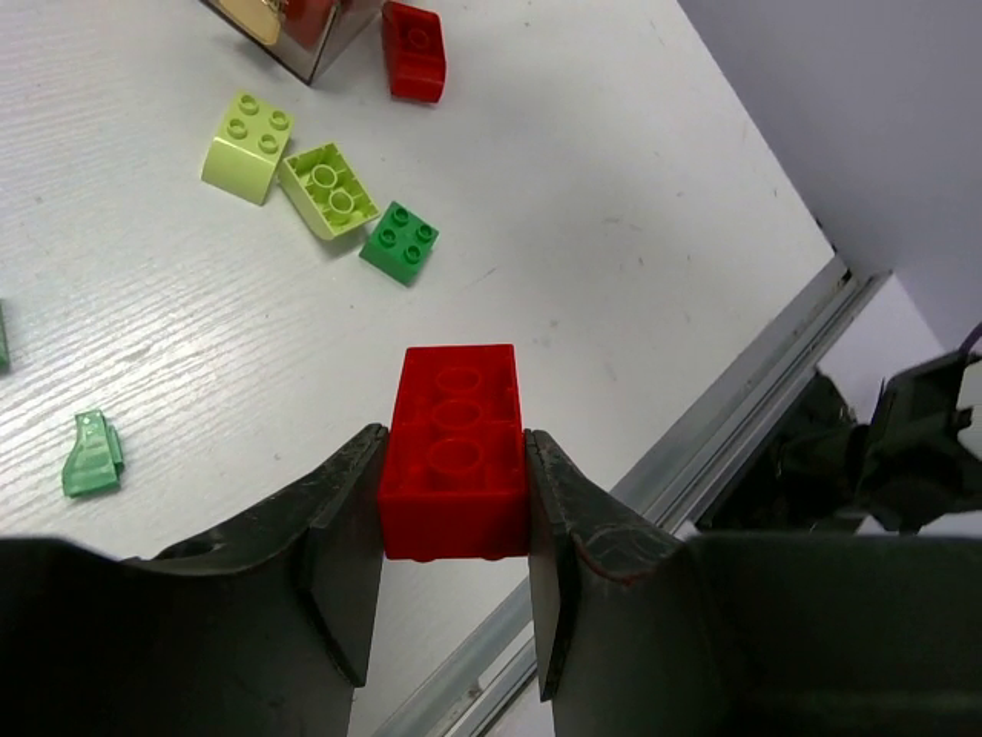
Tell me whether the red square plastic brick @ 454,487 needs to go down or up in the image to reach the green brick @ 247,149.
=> up
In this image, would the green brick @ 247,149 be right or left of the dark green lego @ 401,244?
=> left
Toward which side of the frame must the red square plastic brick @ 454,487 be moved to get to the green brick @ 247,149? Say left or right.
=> left
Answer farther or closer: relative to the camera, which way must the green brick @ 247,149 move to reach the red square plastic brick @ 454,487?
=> closer
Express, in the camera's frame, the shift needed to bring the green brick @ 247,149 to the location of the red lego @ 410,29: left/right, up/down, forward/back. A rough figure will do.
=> right by 0.07 m; up by 0.10 m; forward by 0.07 m
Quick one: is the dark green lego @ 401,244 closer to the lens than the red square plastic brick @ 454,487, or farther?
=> farther
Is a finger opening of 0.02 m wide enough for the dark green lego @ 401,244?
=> nope
